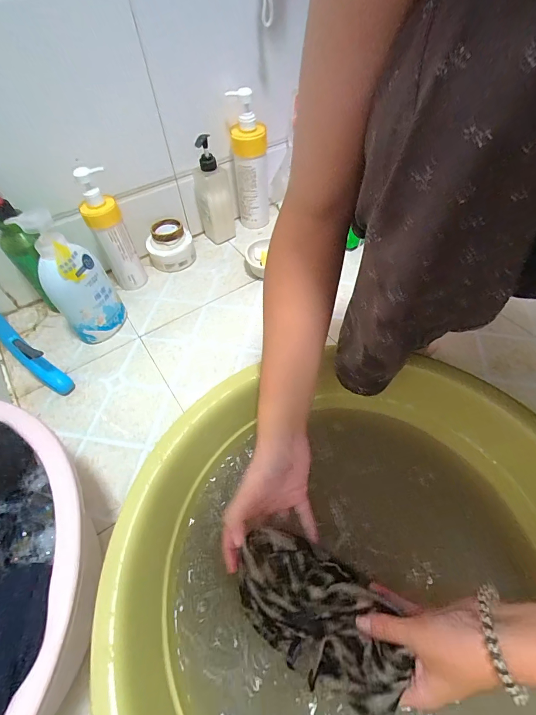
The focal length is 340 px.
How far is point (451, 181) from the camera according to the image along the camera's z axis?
0.175 m

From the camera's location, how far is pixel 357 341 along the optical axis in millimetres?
321

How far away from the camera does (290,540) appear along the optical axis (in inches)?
13.34

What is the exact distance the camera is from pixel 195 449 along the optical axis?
0.371 meters

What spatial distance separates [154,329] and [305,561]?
51.1 cm

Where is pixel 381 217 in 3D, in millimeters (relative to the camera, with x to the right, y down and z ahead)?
(72, -88, 213)

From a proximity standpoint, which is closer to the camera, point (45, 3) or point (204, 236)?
point (45, 3)

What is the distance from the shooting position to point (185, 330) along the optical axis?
672 millimetres

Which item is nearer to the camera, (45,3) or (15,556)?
(15,556)

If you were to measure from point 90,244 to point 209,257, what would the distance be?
0.258m

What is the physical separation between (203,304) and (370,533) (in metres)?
0.521

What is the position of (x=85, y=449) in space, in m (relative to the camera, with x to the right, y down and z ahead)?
(-0.289, 0.145, 0.535)

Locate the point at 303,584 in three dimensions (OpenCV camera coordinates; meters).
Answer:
(0.033, 0.209, 0.310)

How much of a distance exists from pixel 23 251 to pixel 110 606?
60.1 centimetres

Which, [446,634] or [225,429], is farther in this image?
[225,429]

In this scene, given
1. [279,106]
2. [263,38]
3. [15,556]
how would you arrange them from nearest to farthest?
[15,556] < [263,38] < [279,106]

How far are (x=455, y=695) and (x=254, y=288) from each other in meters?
0.659

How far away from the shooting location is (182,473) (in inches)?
14.23

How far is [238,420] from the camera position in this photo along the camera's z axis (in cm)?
40.8

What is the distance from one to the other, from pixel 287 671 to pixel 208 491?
0.179m

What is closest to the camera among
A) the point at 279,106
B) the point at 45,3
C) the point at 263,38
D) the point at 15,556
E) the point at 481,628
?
the point at 481,628

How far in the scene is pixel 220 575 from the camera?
0.345 metres

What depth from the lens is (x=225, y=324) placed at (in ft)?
2.228
